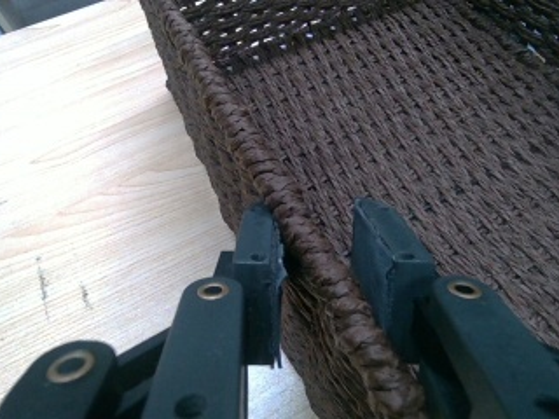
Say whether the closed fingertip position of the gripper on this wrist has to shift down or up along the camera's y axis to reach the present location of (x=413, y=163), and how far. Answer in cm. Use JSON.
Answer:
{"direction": "up", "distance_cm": 3.6}

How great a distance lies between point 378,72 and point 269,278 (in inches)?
9.50

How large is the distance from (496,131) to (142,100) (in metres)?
0.253

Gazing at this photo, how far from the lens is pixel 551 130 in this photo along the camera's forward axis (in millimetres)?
237

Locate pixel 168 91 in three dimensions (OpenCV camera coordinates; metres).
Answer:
(-0.087, -0.092, 0.295)

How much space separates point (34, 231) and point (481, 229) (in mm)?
262

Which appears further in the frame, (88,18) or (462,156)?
(88,18)

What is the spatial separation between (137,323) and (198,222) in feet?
0.217

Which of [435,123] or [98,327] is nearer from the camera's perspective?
[98,327]

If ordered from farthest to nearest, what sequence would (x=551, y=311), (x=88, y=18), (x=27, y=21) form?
(x=27, y=21) → (x=88, y=18) → (x=551, y=311)

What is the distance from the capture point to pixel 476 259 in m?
0.194

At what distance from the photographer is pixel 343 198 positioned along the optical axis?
0.218 metres

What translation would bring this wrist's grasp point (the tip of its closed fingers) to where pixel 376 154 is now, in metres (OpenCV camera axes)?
(0.051, -0.042, 0.121)

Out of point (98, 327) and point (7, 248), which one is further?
point (7, 248)

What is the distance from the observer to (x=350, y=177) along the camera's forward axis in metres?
0.225

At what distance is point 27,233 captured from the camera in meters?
0.233

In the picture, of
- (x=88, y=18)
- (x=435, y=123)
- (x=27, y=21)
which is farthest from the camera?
(x=27, y=21)

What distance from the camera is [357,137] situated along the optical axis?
24.3 cm

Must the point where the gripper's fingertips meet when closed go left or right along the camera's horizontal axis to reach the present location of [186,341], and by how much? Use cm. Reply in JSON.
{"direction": "left", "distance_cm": 2.4}

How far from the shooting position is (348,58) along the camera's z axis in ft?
0.935

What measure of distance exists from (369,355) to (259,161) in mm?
60

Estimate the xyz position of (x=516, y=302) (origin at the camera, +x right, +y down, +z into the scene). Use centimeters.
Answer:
(11.3, 4.5, 18.0)

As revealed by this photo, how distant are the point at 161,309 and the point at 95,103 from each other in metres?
0.185

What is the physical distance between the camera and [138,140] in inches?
10.65

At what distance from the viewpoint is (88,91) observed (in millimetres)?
303

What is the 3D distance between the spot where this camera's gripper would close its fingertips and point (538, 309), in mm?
136

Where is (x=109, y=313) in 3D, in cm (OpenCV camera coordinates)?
(-9.1, 5.6, 20.2)
